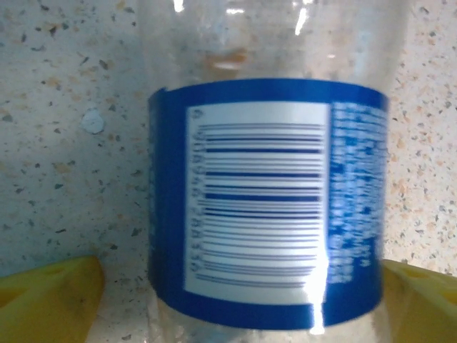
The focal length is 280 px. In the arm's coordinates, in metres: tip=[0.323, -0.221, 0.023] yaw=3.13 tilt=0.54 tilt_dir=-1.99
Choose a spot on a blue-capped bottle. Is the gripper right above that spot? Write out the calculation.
Blue-capped bottle: pixel (268, 101)
Where the gripper would land: (225, 263)
Gap right in the image: about -0.001 m
Gap up in the image: about 0.048 m
Image right, in the arm's axes = (cos(yaw), sin(yaw)) = (cos(3.13), sin(3.13)) = (-1.000, 0.012)
Image up, in the arm's axes = (-sin(yaw), cos(yaw)) = (-0.012, -1.000)
Move = gap right * image right + gap up * image up = -0.001 * (-1.000, 0.012) + 0.048 * (-0.012, -1.000) = (0.000, -0.048) m
New position = tip + move = (0.323, -0.221) + (0.000, -0.048) = (0.323, -0.269) m
Distance to move = sqrt(0.000^2 + (-0.048)^2) = 0.048 m
Lined up (within 0.02 m)? 0.048 >= 0.02, so no
